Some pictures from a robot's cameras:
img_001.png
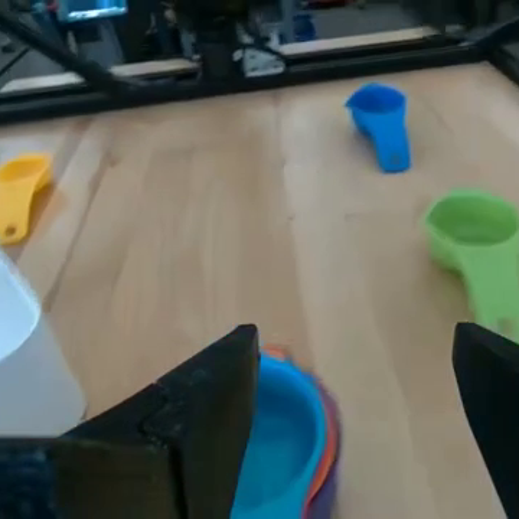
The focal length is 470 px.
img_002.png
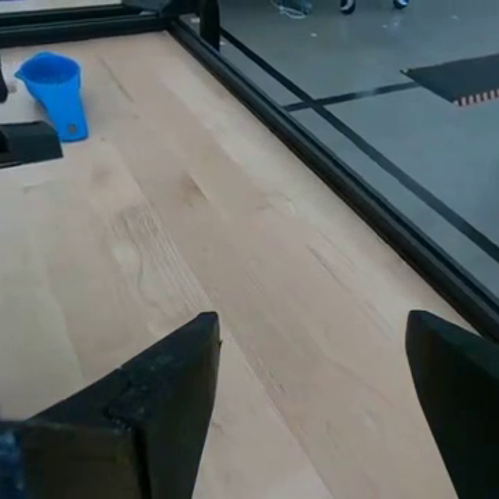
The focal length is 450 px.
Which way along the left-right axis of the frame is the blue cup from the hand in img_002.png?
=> left
